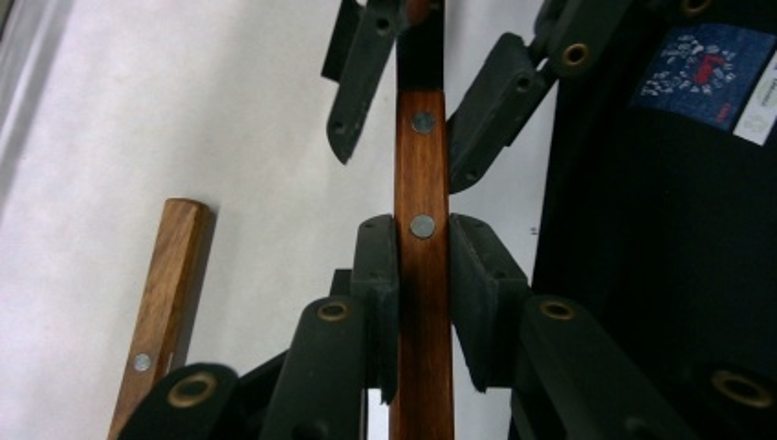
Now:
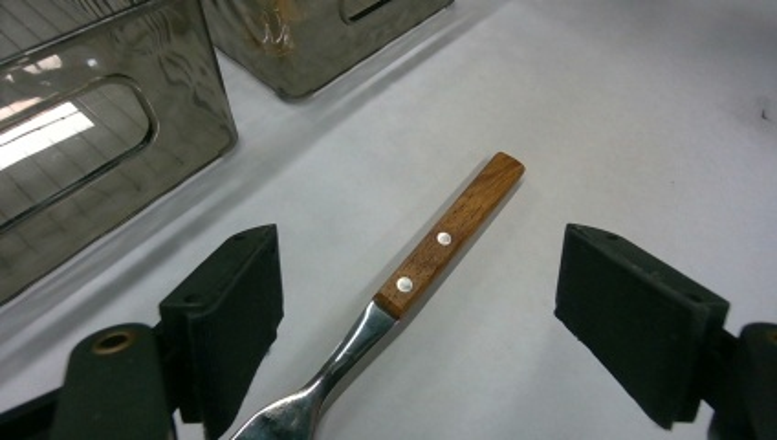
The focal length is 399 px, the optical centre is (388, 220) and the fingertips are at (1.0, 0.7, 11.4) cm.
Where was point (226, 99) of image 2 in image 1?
out of view
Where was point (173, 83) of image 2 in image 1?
out of view
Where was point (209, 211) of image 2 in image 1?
out of view
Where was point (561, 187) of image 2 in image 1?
[263, 186]
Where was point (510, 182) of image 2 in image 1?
[189, 237]
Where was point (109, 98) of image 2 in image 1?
out of view
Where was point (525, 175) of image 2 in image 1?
[211, 207]
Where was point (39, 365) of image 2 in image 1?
out of view
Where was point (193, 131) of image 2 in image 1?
out of view
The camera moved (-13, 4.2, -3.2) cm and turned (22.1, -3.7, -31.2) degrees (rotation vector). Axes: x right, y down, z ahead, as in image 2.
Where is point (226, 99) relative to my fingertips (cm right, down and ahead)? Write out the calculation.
Same point in image 1: out of view, so can't triangulate
Depth ≈ 16.6 cm
Right of the camera = (x - centre x) × depth / focal length = (226 - 388) × 16.6 / 399 = -6.7 cm
Down from the camera = (y - centre y) × depth / focal length = (99 - 220) × 16.6 / 399 = -5.0 cm
From the fingertips = (right, down, depth) - fingertips = (-6.7, -5.0, 16.6) - (1.0, 0.7, 11.4) = (-7.7, -5.7, 5.2) cm
Between the fingers? no
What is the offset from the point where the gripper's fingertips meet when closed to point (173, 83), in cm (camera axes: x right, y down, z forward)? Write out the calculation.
Same point in image 1: out of view, so can't triangulate
Depth ≈ 13.7 cm
Right of the camera ≈ -7.5 cm
Down from the camera ≈ -4.8 cm
From the fingertips = (right, down, depth) - fingertips = (-7.5, -4.8, 13.7) - (1.0, 0.7, 11.4) = (-8.5, -5.5, 2.3) cm
Between the fingers? no
